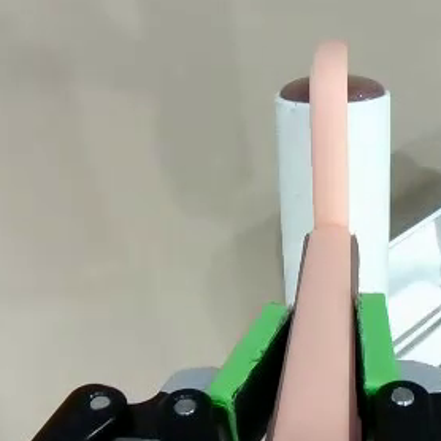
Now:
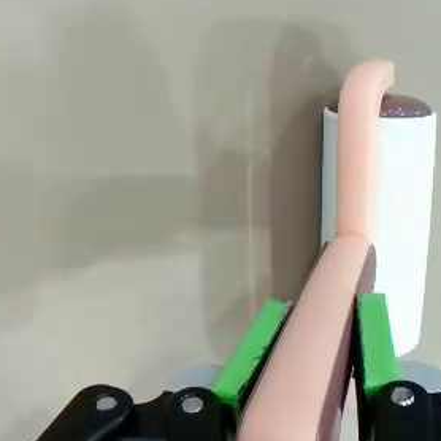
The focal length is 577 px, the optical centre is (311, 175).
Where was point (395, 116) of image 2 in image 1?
moved
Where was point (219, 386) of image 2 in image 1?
on the gripper
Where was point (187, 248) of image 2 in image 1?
out of view
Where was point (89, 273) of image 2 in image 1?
out of view
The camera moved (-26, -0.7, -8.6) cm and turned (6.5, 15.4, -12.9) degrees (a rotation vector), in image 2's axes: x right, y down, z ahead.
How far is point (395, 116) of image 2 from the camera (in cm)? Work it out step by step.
Same point in image 1: it moved, so can't triangulate
Depth by eye ≈ 20.1 cm
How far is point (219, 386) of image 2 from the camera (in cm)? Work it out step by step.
Same point in image 1: it moves with the camera, so can't triangulate
Depth by eye ≈ 11.2 cm
